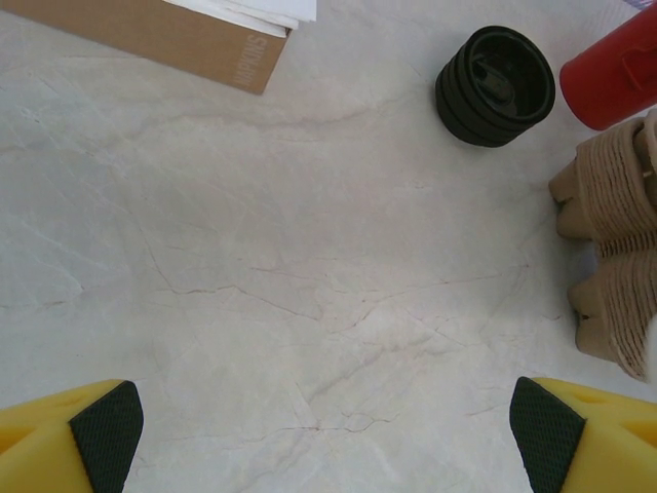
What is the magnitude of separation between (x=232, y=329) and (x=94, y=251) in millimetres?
89

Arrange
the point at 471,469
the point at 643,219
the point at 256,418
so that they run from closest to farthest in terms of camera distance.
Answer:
the point at 256,418
the point at 471,469
the point at 643,219

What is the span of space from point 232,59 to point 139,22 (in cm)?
5.7

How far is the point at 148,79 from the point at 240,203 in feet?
0.33

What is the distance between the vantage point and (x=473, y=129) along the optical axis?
13.16 inches

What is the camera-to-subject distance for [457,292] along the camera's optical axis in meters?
0.32

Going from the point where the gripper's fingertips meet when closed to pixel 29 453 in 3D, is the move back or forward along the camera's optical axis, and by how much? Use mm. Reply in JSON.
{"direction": "back", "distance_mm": 32}

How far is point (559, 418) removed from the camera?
7.6cm

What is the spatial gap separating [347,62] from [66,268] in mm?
259

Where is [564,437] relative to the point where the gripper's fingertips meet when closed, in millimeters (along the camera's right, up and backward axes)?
(44, 0, 18)

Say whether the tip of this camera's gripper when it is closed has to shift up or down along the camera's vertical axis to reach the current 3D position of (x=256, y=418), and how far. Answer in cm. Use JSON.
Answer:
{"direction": "down", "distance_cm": 6.5}

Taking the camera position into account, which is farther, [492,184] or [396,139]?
[492,184]

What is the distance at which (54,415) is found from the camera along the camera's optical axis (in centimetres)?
7.2

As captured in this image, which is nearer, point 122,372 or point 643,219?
point 122,372

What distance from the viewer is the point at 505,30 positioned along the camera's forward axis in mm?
332

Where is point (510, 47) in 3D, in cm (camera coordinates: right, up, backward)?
(16.0, 17.0, -33.9)

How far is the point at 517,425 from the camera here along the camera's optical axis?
3.58 inches

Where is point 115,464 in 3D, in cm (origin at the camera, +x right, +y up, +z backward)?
(-4.3, -4.5, -8.3)

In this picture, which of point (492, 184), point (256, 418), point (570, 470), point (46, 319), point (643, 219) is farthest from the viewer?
point (492, 184)

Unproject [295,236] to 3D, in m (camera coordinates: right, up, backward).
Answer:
(-0.019, 0.008, -0.276)

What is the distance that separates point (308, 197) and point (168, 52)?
0.13 m

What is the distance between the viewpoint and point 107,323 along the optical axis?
21.9cm

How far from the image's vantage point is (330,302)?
0.900ft

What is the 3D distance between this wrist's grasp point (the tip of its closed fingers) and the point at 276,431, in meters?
0.17

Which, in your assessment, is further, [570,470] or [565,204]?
[565,204]

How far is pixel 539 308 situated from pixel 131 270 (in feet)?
1.07

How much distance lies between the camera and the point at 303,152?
0.969 ft
